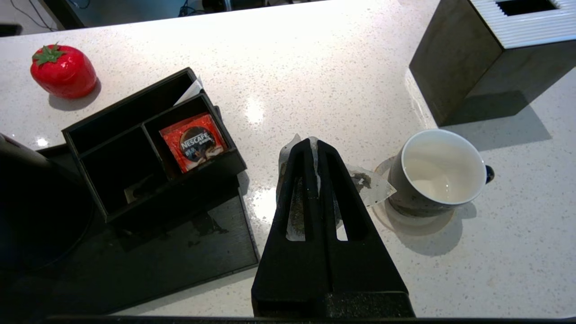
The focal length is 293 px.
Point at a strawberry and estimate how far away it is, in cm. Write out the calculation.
Position in the image: (62, 71)
Opposite edges: (59, 97), (69, 45)
Size in the image = sqrt((69 - 59)**2 + (97 - 45)**2) = 53 px
True size ~ 7.8 cm
Distance from the camera = focal length * true size / size in the image = 293 * 7.8 / 53 = 43.1 cm
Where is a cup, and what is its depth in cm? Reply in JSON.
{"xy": [439, 173], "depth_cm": 34.7}
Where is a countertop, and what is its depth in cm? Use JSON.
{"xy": [315, 80], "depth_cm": 48.5}
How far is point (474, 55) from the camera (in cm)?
34.9
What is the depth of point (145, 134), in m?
0.337
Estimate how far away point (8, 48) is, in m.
0.503
